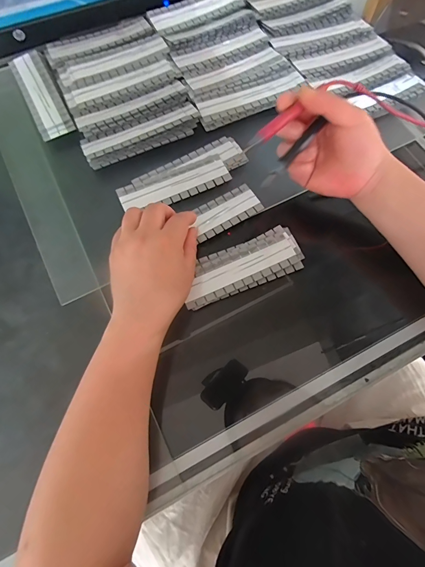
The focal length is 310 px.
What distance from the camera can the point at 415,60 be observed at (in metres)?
0.525

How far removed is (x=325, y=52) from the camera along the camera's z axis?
0.424 m

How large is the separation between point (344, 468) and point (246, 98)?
1.349 feet

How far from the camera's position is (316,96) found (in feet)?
0.872

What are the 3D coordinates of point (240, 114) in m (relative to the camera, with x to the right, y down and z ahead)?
(0.034, -0.209, 0.389)

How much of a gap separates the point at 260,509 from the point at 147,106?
0.452 meters

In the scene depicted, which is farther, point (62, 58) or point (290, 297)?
point (290, 297)

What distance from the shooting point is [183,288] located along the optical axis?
0.273m

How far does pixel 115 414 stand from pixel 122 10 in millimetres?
527

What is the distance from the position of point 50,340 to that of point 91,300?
0.177ft

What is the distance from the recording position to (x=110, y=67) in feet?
1.332

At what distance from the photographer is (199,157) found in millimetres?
372

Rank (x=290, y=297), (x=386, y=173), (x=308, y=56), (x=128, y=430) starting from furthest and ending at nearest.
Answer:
1. (x=290, y=297)
2. (x=308, y=56)
3. (x=386, y=173)
4. (x=128, y=430)

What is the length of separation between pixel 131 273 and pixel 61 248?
13.1 cm

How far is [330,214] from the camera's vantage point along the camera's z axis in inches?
15.47

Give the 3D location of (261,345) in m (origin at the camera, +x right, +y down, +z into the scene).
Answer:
(0.134, 0.168, 0.854)

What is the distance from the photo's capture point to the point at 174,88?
0.390 meters

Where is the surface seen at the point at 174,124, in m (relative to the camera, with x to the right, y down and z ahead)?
(-0.045, -0.186, 0.370)

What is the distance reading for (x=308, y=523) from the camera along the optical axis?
0.758ft

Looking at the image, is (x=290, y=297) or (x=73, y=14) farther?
(x=290, y=297)

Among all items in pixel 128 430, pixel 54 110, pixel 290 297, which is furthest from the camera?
pixel 290 297

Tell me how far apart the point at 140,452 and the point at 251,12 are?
0.549 m
